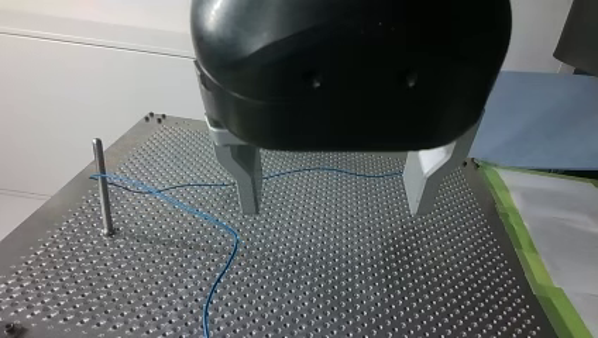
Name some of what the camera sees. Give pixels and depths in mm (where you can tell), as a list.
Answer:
- upright post [102, 186]: 615 mm
- thin blue cable [212, 217]

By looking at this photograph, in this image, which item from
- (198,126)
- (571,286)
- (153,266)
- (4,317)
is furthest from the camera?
(198,126)

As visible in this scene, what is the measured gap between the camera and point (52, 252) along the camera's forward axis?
606 millimetres

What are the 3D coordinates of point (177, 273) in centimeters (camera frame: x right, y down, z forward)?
(-17.7, 12.8, 59.8)

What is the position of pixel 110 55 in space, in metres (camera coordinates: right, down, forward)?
(-0.664, -0.437, 1.480)

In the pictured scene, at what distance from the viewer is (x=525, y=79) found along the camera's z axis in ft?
4.449

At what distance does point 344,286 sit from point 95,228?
0.391 meters

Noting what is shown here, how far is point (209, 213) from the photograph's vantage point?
733mm

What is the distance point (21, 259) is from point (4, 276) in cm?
3.5

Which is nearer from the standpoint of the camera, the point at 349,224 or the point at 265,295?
the point at 265,295

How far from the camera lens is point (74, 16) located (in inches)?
65.71

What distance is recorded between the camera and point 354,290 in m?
0.609

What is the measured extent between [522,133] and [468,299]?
2.342 ft

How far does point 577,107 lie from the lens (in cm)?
123.8

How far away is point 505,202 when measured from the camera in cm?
89.2

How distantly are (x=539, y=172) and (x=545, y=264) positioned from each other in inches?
16.18

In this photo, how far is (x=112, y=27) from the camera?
1616mm

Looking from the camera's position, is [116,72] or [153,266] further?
[116,72]
